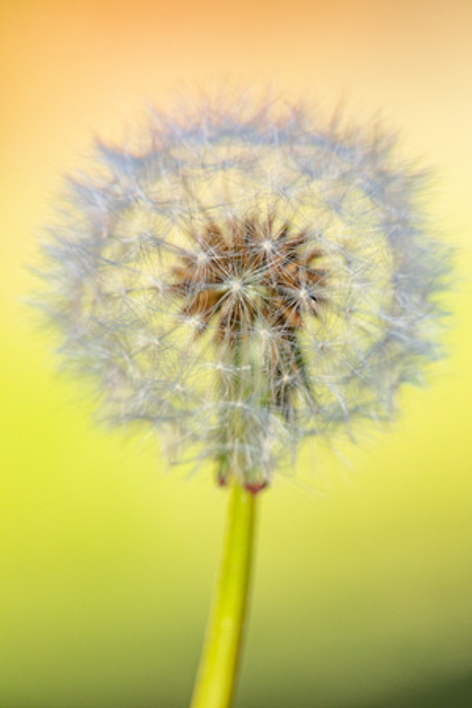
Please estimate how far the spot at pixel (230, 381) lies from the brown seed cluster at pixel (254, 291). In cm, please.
My estimate is 1.0 cm.

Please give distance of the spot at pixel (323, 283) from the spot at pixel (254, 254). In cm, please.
It's about 0.9 cm.

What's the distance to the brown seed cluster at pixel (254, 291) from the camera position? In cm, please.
10.9 cm.

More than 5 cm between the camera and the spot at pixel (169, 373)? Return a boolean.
true

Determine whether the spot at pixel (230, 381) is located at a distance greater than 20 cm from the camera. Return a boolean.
false

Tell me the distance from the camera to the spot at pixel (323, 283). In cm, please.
Its depth is about 11.3 cm.

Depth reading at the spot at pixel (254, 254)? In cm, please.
It's 11.0 cm away.

